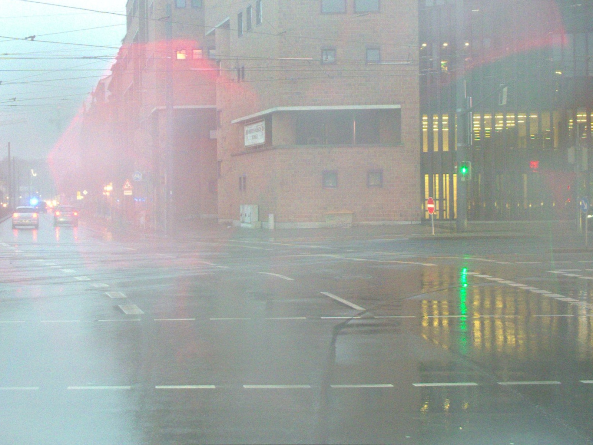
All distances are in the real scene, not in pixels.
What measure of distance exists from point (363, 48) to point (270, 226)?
11.5m

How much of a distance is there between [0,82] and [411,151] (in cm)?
5603

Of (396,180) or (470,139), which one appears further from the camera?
(396,180)

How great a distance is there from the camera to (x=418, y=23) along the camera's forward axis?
68.3 metres

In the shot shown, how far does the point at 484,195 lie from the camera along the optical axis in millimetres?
67388

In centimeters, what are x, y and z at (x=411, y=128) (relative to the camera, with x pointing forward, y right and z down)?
(7022, 636, -518)

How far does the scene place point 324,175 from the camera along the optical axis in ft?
225

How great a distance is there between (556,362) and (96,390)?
36.2 m

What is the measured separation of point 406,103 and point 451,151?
3532 mm

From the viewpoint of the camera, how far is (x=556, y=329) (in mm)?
44410

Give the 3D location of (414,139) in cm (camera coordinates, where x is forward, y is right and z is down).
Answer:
(6841, 636, -443)

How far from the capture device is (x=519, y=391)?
1009 centimetres

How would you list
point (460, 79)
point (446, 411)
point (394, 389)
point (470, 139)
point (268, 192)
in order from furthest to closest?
point (268, 192) → point (460, 79) → point (470, 139) → point (394, 389) → point (446, 411)

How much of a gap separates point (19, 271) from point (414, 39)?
2451 centimetres

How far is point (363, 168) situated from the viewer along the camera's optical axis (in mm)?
68594

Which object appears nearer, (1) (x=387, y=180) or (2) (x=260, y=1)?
(1) (x=387, y=180)

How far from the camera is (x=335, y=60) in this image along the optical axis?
68.7m

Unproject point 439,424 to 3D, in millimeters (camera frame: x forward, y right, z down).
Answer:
(8509, 959, 1340)

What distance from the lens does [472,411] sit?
29.6ft

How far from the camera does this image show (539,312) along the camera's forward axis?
1749 inches

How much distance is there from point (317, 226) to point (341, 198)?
196cm

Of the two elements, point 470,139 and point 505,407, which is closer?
point 505,407

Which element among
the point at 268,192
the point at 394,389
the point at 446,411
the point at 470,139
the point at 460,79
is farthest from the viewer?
the point at 268,192
